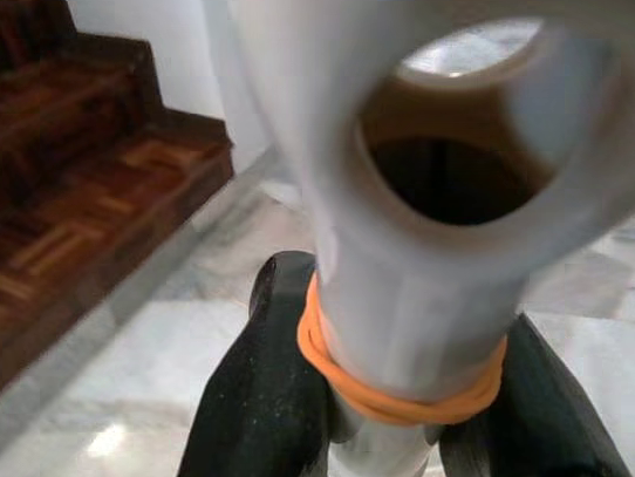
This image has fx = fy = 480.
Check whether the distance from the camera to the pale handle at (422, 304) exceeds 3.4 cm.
yep
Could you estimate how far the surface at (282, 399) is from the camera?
It's 5.9 cm away.
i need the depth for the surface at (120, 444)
Somewhere near 85.9 cm.
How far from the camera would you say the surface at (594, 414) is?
The surface at (594, 414) sits about 6.4 cm away.
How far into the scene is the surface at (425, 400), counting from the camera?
It's 6.0 cm away.
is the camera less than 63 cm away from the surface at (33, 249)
nope
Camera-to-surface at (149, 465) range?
82.8 cm or so.
